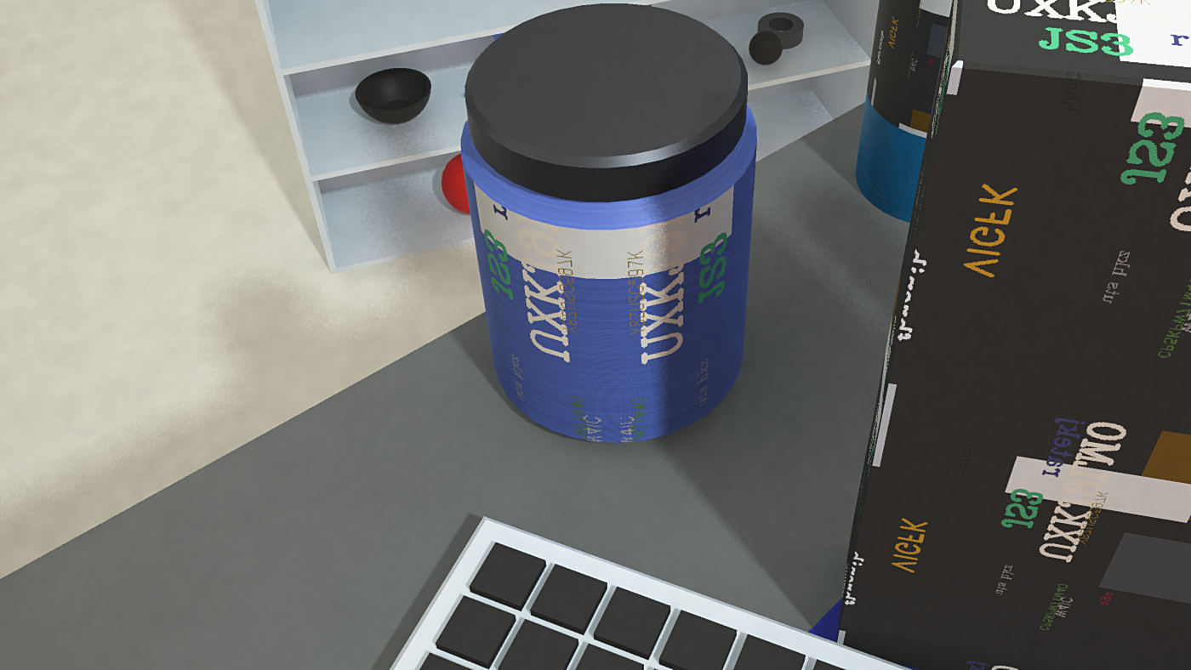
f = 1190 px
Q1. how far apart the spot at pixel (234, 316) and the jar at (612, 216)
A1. ~1226 mm.

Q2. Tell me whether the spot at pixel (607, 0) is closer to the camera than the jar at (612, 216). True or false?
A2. False.

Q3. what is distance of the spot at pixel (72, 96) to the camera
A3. ~1807 mm.

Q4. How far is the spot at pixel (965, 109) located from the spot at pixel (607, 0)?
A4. ~1209 mm.

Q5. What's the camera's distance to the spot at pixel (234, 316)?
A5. ~1456 mm.

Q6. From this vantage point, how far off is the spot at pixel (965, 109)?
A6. ~198 mm.

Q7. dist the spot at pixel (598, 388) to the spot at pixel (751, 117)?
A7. ~92 mm.

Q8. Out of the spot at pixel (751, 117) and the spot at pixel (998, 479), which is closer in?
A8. The spot at pixel (998, 479).

